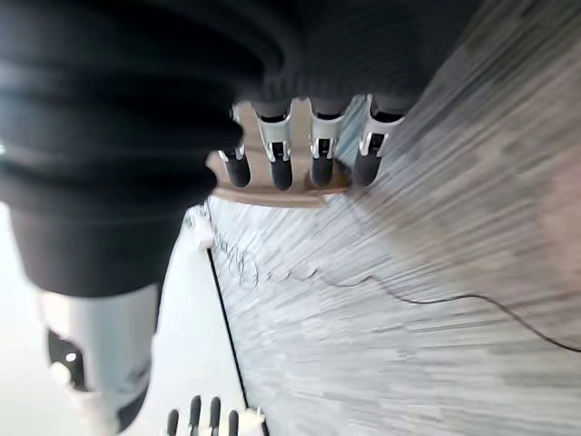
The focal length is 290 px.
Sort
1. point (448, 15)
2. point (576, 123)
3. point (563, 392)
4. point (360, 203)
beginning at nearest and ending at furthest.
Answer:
point (448, 15)
point (576, 123)
point (563, 392)
point (360, 203)

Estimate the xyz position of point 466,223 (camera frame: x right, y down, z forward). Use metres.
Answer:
(0.424, -0.020, 0.647)

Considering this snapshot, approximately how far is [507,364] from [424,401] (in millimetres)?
323

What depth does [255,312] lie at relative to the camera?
2185 millimetres

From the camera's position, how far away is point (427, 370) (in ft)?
2.716

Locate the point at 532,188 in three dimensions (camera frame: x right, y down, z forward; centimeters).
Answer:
(46.8, -8.1, 52.6)

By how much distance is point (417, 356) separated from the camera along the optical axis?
850 millimetres

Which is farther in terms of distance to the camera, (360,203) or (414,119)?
(360,203)

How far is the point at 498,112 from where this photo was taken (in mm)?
546

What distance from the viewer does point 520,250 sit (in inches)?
22.27

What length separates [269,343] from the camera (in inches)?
80.51

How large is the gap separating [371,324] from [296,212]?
0.564m

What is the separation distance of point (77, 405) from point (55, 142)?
0.058 meters

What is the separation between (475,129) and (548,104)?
0.121 m

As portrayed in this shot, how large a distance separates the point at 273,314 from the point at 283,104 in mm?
1844

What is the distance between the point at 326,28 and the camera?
0.055 metres

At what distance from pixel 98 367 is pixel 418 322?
90.1cm

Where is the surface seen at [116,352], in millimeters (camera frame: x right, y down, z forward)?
(-36, 27, 63)

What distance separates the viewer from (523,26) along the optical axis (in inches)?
18.99

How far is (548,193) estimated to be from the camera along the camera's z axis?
508mm

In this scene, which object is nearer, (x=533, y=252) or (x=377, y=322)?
(x=533, y=252)

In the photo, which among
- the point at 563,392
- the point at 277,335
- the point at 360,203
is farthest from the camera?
the point at 277,335

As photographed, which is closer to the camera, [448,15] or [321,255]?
[448,15]
